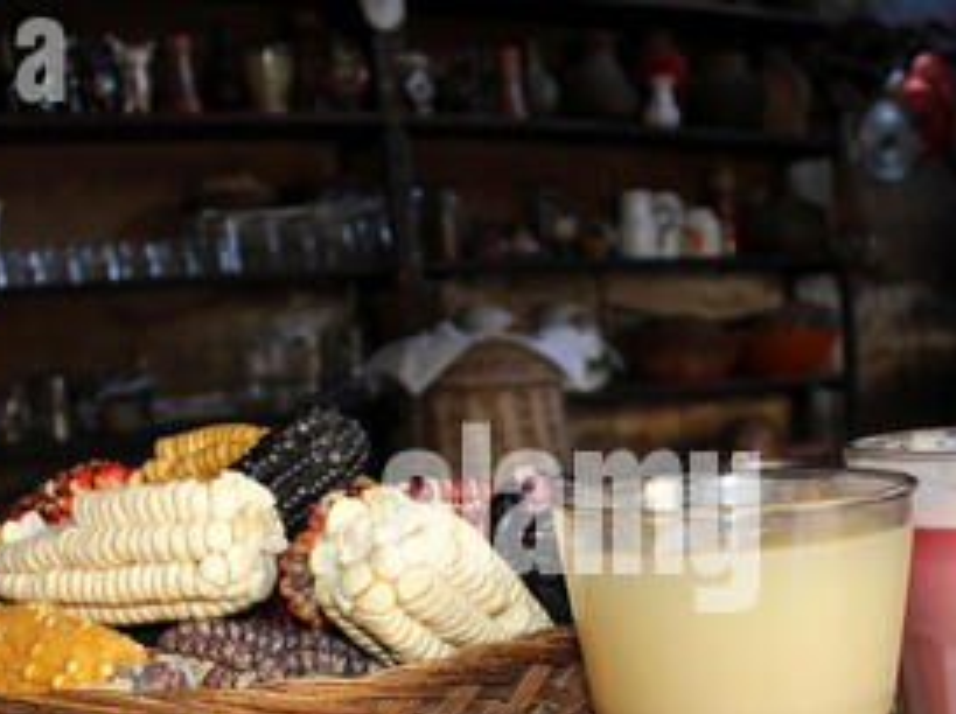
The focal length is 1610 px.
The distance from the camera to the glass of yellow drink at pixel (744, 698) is 0.569m.
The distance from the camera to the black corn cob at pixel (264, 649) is 0.711m.
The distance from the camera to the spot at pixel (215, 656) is 0.710m.
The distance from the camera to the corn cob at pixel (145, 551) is 0.726m.
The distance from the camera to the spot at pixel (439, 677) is 0.647m.
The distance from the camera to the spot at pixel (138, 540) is 0.729m.
